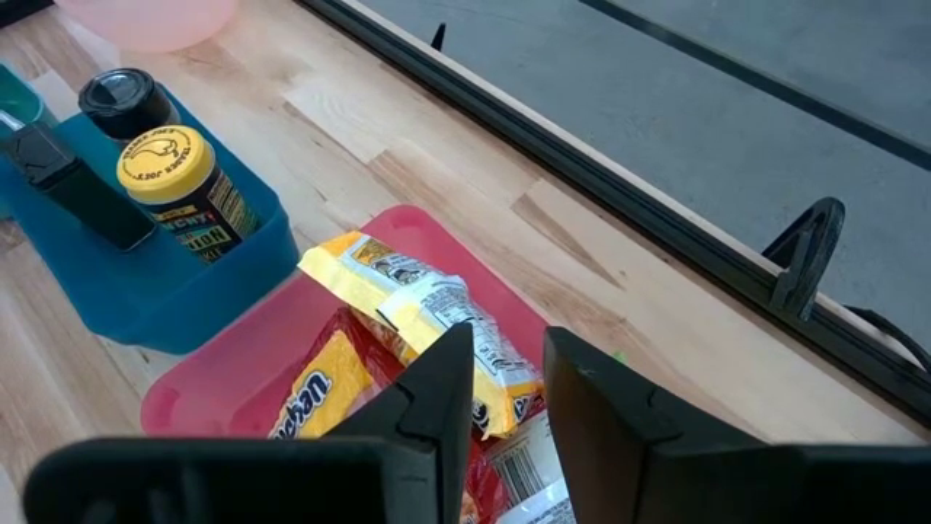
The vertical component of the yellow-capped jar's offset from the gripper axis, in the wrist image, is twelve millimetres up.
From the fingertips, the distance to the yellow snack packet at <412, 297> comes to ninety-nine millimetres.
Along where the gripper points, the separation between its tips and the yellow-capped jar is one hundred fifty-six millimetres.
The yellow-capped jar lies to the gripper's left.
